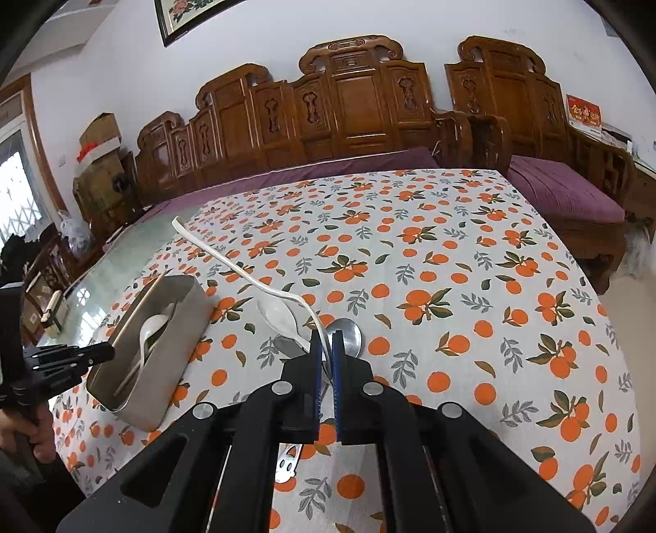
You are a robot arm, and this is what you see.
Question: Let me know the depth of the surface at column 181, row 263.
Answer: approx. 0.457 metres

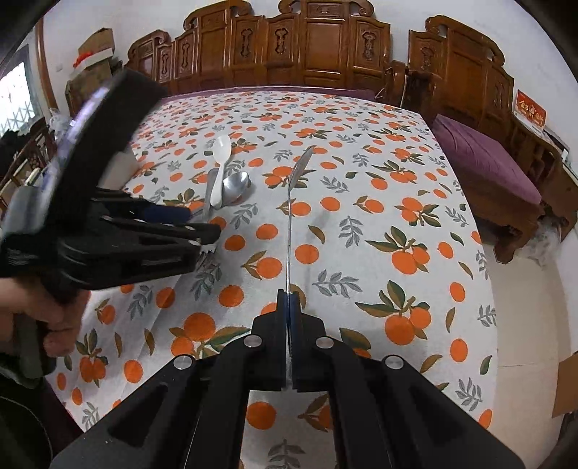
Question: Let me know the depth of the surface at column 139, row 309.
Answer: approx. 0.163 metres

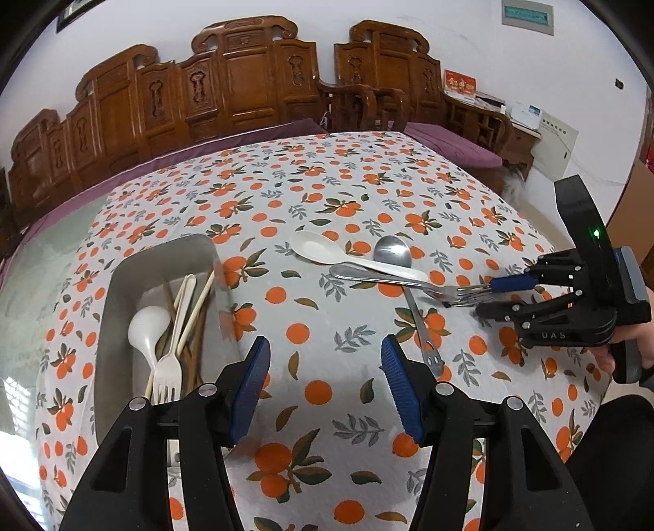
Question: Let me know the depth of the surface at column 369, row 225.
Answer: approx. 0.326 metres

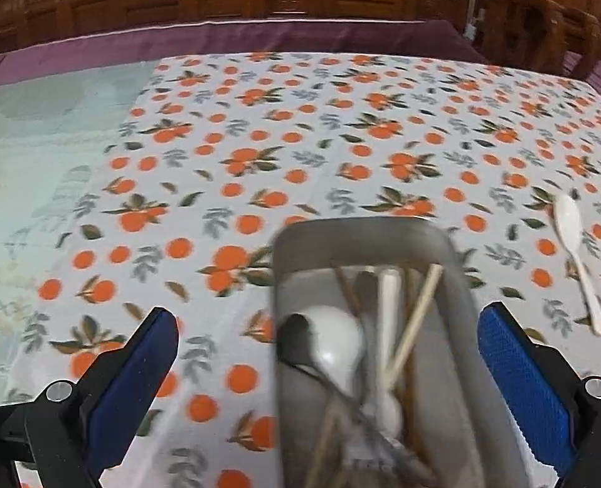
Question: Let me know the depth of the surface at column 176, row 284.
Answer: approx. 0.288 metres

